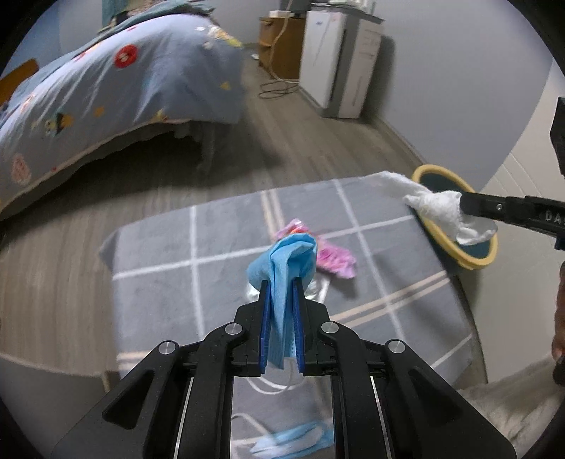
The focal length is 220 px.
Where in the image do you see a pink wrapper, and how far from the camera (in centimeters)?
(335, 259), 27.9 centimeters

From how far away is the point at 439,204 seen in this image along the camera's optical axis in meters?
0.144

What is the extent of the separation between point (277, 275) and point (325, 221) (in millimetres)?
236

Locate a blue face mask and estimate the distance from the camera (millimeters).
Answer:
(282, 275), 106 millimeters

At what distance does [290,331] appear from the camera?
10.2 centimetres

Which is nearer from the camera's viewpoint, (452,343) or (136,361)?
(136,361)

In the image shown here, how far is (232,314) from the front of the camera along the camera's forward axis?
0.248m

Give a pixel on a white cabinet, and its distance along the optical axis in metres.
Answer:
(335, 59), 0.709 metres

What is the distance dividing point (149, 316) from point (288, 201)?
0.268 metres

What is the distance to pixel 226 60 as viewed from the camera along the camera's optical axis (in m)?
0.443

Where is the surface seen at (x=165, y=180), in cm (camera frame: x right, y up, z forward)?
(-40.7, 18.1, 66.0)

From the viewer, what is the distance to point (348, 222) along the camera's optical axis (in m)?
0.334

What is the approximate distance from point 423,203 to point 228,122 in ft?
1.994

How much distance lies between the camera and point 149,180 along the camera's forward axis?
657 millimetres

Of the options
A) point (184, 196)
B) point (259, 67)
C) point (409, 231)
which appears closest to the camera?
point (409, 231)

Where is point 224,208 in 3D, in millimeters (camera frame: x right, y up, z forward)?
(-92, 39, 328)

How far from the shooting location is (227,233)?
306mm

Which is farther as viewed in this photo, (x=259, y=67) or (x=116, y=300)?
(x=259, y=67)

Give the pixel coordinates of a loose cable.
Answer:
(278,86)

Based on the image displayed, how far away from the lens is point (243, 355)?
69mm

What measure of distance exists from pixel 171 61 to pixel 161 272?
53.9 cm

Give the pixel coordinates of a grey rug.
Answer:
[169,282]
